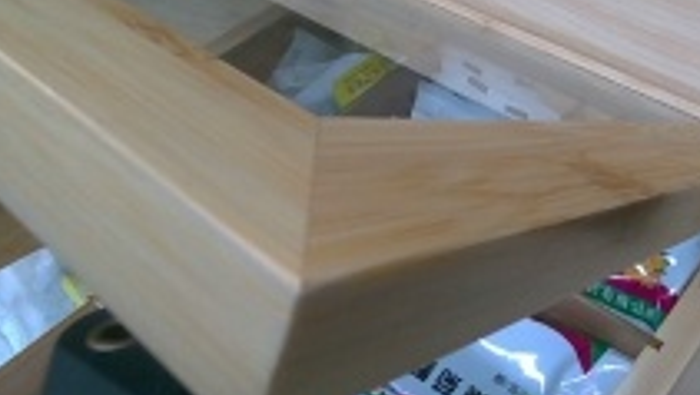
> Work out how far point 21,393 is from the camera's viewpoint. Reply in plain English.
Maybe 0.225 meters.
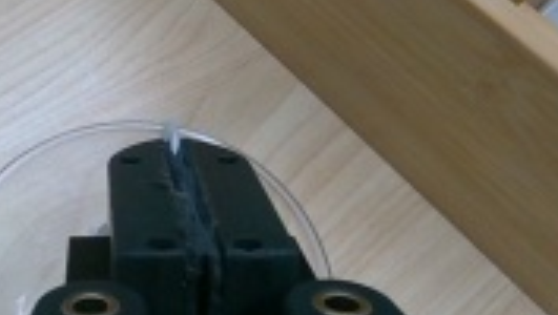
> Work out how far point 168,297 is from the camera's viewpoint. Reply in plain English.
Maybe 0.086 meters.
